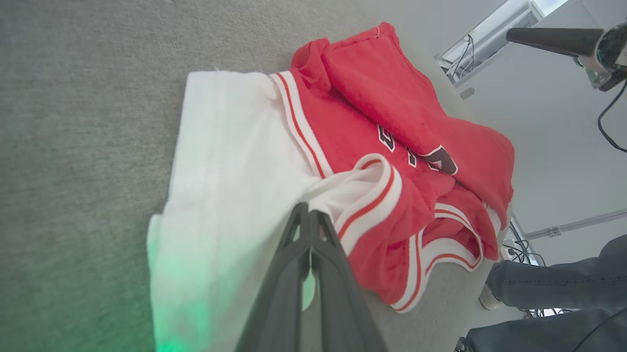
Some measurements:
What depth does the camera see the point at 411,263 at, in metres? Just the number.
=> 0.154
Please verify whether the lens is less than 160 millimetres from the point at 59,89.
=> yes
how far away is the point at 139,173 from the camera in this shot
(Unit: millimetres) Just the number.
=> 102
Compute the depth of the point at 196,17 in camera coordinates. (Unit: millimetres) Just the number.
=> 157
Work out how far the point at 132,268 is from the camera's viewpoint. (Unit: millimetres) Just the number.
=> 90
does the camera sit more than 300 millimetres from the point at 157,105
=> no
